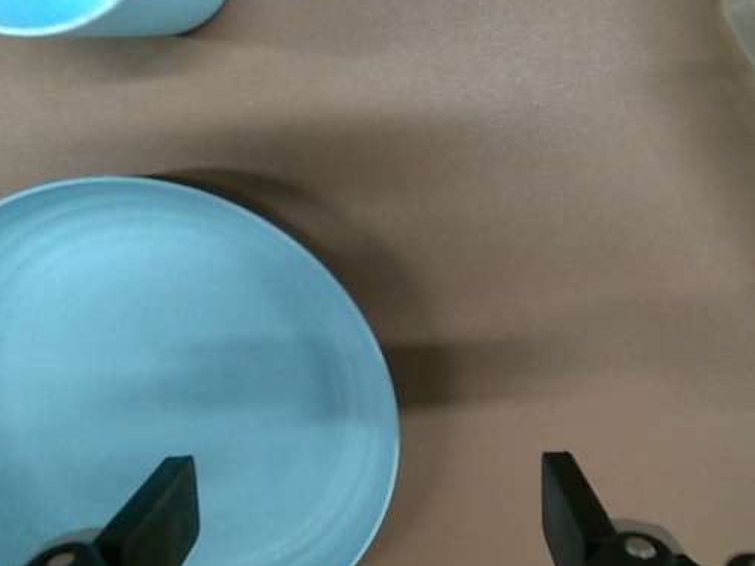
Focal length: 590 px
How distant is the blue plate at (120, 325) from the gripper fingertips? A rough figure will do.
The gap between the jaw tips and the blue plate at (120, 325) is about 136 mm.
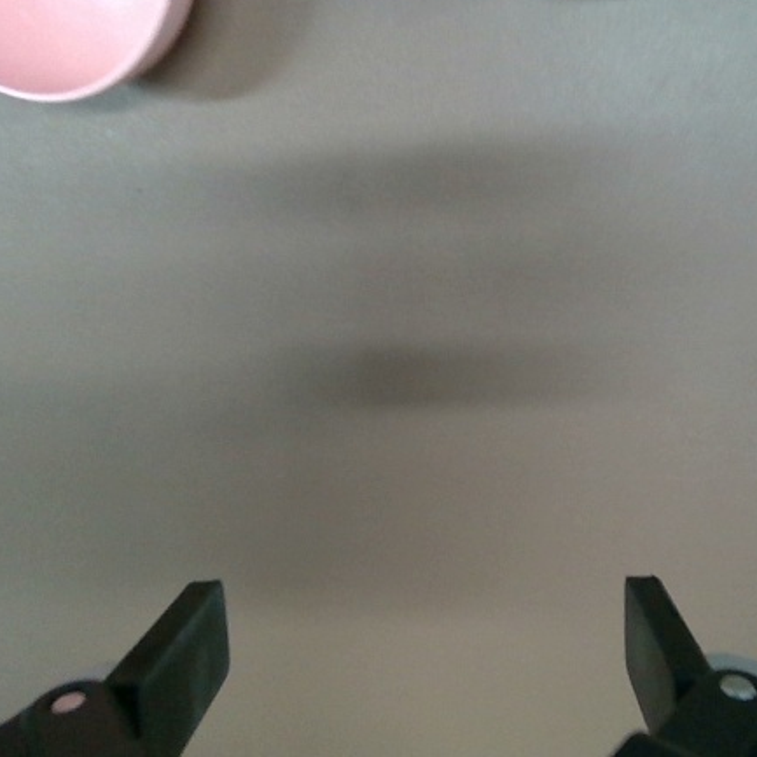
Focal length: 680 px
How distant is the pink plate at (51, 9) from the gripper fingertips? A rough figure will do.
The gap between the jaw tips and the pink plate at (51, 9) is about 325 mm.
